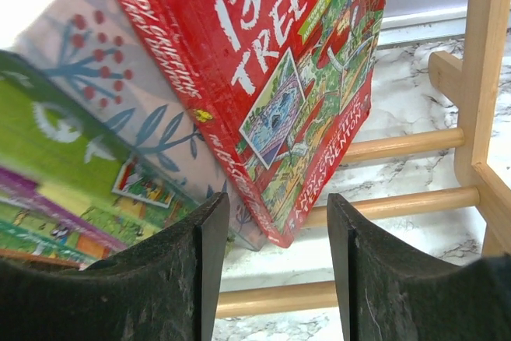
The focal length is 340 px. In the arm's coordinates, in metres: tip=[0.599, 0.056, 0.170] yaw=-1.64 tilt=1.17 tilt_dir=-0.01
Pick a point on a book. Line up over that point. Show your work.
Book: pixel (258, 36)
Going straight down, the gripper lands at: (289, 212)
Offset right in the image: about 0.003 m
Offset up in the image: about 0.044 m
Image right, in the arm's axes = (cos(yaw), sin(yaw)) = (cos(-1.64), sin(-1.64)) = (-0.069, -0.998)
Image up, in the arm's axes = (-sin(yaw), cos(yaw)) = (0.998, -0.069)
Move = offset right * image right + offset up * image up = 0.003 * (-0.069, -0.998) + 0.044 * (0.998, -0.069) = (0.044, -0.006) m
New position = tip + move = (0.599, 0.056) + (0.044, -0.006) = (0.643, 0.050) m
Distance to move = sqrt(0.044^2 + (-0.006)^2) = 0.044 m
Lined up before the move (within 0.02 m)? 0.044 >= 0.02, so no
